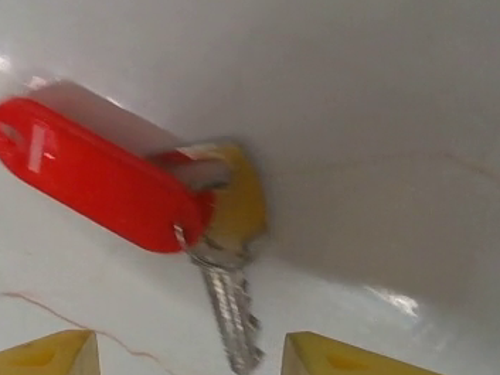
If a crop box centered on the red plastic tag @ x=94, y=173 were slid until it was centered on the key @ x=228, y=300, would it slide right or left?
[a] right
[b] left
Answer: a
If the picture were flipped upside down, would the red plastic tag @ x=94, y=173 be below the key @ x=228, y=300?
[a] yes
[b] no
Answer: a
